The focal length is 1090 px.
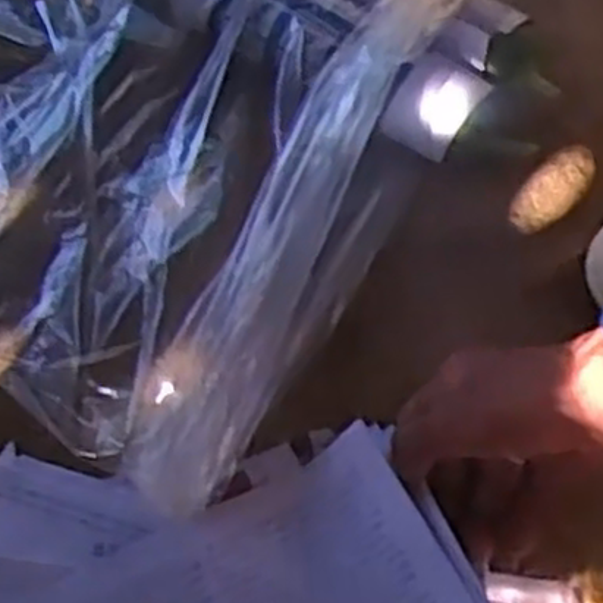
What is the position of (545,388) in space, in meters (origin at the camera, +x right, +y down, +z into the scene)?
(0.099, 0.035, 0.448)

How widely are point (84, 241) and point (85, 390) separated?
0.289 ft

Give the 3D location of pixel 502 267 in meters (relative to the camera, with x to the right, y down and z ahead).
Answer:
(0.108, -0.018, 0.589)

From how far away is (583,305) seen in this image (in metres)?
0.587

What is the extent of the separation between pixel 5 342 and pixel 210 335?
114 mm

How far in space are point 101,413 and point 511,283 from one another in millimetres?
225

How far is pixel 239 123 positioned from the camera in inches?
25.20

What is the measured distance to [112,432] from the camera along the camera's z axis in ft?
1.781

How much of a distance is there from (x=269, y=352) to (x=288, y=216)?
2.82 inches

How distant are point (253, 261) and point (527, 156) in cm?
17.1

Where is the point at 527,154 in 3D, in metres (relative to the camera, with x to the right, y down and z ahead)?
(0.125, -0.082, 0.606)

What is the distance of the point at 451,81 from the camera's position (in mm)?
596

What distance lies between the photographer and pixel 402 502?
0.514m

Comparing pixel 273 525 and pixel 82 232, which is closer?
pixel 273 525

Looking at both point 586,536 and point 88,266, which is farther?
point 88,266

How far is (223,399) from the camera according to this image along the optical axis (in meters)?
0.547

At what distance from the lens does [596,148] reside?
0.631 metres

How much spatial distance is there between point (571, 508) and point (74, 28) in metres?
0.406

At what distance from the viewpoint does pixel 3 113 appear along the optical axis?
2.086 feet

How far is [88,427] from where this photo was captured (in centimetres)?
54.4
